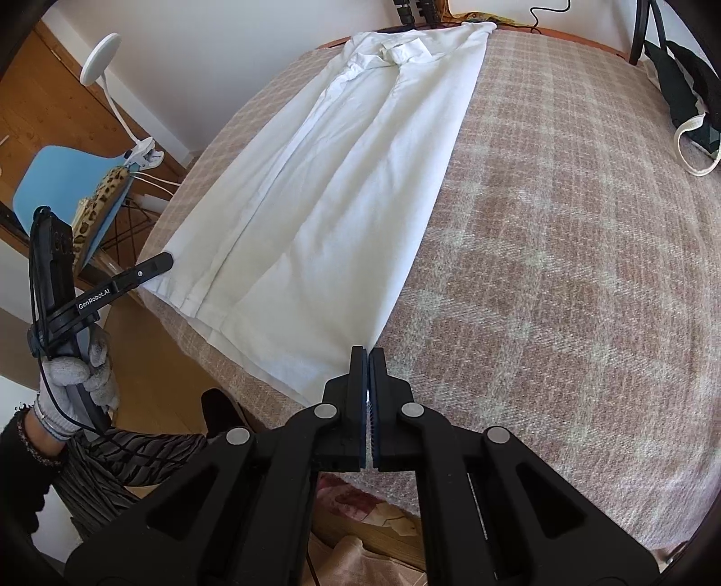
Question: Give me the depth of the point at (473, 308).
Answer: Approx. 0.125 m.

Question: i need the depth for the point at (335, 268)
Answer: Approx. 0.155 m.

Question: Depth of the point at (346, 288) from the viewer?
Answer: Approx. 0.148 m.

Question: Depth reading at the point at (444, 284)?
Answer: Approx. 0.136 m.

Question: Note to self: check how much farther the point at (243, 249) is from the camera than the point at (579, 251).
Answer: Approx. 0.092 m.

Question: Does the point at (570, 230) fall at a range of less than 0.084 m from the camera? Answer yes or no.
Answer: No.

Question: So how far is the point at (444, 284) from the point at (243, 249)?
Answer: Approx. 0.152 m.

